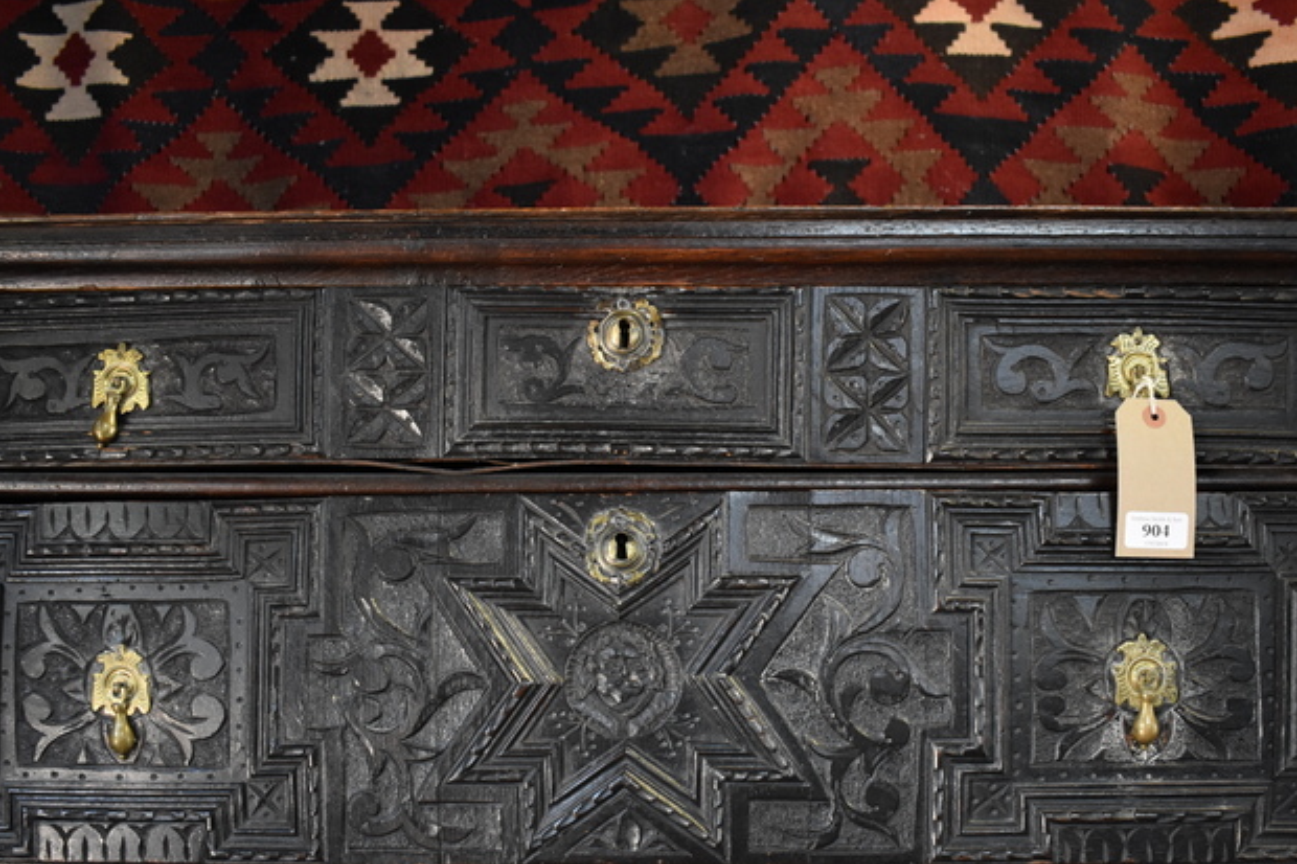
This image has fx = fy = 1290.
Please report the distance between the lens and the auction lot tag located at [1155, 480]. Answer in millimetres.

813 millimetres.

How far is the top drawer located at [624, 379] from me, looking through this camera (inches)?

33.2 inches.

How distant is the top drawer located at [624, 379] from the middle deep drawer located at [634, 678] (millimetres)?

195 millimetres.

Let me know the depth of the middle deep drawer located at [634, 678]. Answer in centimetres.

83.5 centimetres.

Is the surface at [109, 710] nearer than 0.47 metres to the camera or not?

No.

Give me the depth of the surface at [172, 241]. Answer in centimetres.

84.5 centimetres.

